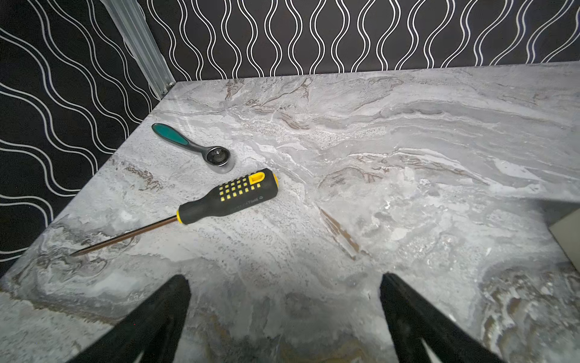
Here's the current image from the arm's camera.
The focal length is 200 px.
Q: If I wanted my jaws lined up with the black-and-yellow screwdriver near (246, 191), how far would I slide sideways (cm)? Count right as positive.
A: -3.6
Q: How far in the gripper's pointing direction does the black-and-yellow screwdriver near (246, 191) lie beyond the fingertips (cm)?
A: 9.7
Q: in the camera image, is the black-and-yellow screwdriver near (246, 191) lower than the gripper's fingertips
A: no
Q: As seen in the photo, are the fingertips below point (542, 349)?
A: no
